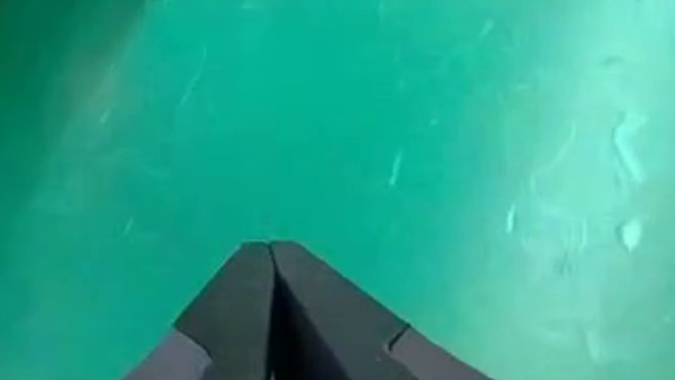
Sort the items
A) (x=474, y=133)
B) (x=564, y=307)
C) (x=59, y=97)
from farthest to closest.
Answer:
(x=59, y=97), (x=474, y=133), (x=564, y=307)

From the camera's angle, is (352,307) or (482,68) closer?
(352,307)

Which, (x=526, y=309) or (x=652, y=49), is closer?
(x=526, y=309)

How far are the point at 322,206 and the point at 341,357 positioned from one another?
109mm

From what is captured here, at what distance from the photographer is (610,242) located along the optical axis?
16.5 cm

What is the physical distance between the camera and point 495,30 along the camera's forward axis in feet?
0.64

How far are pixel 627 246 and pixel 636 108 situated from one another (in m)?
0.04

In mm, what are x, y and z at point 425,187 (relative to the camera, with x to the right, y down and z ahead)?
(21, -1, 176)

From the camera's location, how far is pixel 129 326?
0.17 metres

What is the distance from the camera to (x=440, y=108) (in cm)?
18.6

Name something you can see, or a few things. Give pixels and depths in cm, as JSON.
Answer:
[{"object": "green mat", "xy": [484, 47], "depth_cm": 19.3}]

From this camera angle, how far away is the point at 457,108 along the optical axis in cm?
18.5

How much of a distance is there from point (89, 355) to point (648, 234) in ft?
0.44

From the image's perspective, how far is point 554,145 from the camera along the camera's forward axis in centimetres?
17.7

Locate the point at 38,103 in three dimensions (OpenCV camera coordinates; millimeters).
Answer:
(-96, -28, 206)

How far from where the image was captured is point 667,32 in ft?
0.61

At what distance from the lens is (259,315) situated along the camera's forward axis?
0.08 m

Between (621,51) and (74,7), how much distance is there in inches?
6.60
